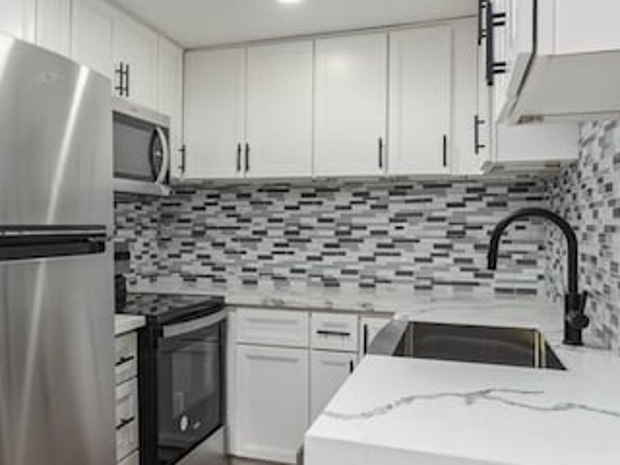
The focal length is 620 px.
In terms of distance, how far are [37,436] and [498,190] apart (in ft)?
8.34

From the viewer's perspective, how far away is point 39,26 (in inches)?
81.2

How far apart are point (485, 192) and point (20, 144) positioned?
248cm

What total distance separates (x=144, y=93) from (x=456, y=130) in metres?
1.46

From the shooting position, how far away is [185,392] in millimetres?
2600

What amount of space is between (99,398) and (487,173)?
198 cm

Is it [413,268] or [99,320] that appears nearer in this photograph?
[99,320]

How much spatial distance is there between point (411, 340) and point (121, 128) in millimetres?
1344

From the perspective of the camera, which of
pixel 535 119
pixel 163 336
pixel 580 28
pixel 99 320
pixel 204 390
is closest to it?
pixel 580 28

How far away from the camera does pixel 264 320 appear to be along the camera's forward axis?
301cm

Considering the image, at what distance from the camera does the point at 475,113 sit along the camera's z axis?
3.01 meters

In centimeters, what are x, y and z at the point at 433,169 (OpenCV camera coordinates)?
(56, -30, 306)

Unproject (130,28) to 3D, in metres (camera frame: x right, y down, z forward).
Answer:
(-0.80, -0.92, 2.69)

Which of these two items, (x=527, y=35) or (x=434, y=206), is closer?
(x=527, y=35)

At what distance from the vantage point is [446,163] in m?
3.05

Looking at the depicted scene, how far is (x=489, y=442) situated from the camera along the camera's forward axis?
3.07 feet

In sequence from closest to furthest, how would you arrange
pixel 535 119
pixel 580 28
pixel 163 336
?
1. pixel 580 28
2. pixel 535 119
3. pixel 163 336

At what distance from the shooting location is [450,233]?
11.1 ft

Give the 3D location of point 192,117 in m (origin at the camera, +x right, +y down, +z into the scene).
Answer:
(-0.63, -0.62, 3.28)

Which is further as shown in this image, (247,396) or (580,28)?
(247,396)

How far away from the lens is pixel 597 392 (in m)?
1.29

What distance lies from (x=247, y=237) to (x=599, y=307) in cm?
204

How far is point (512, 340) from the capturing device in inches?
84.6
